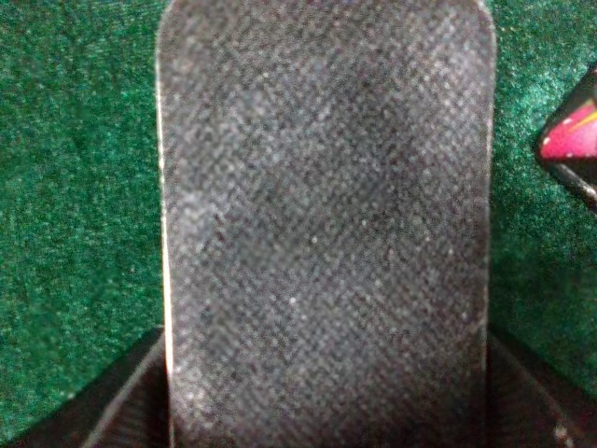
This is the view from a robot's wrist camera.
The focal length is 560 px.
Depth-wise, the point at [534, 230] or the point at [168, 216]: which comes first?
the point at [168, 216]
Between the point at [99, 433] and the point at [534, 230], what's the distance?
around 4.6 in
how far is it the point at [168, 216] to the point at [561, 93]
around 4.3 in
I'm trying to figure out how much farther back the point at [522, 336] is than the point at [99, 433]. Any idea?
around 3.1 in
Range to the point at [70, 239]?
around 5.5 in
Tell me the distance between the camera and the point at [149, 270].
around 5.6 in
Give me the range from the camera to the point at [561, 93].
around 5.7 in
